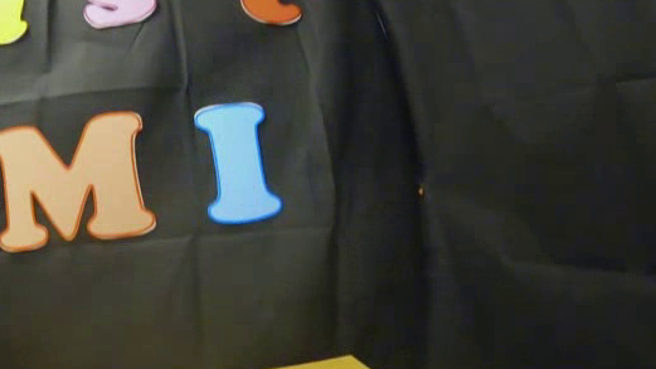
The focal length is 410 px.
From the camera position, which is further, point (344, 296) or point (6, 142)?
point (344, 296)

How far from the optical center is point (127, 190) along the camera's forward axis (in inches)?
31.29

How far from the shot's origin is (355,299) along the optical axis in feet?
3.14

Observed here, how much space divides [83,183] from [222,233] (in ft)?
1.06

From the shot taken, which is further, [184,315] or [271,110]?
[271,110]

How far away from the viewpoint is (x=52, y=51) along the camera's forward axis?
0.80 meters

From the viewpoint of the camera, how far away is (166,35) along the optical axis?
3.066 feet

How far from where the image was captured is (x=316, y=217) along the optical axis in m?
0.96

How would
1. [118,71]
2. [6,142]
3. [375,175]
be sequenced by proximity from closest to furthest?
[6,142], [118,71], [375,175]

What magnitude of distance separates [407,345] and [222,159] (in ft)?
2.27

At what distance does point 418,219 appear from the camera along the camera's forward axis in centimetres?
107.8

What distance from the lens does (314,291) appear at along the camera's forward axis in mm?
916

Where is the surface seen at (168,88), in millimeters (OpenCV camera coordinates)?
(-342, -261, 893)

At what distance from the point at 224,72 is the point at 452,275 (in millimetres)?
764

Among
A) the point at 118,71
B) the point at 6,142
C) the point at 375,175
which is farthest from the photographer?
the point at 375,175

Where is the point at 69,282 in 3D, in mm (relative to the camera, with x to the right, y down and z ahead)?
(-518, 219, 701)

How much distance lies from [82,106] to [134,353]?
0.64 meters

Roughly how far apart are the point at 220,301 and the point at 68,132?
0.54m

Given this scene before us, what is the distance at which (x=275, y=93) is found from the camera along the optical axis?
100.0cm

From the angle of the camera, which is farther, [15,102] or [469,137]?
[469,137]

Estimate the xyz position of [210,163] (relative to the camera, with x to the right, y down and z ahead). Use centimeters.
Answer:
(-25.1, -5.6, 88.6)

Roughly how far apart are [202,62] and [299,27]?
31.1 cm

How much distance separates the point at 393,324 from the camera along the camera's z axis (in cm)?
99.1
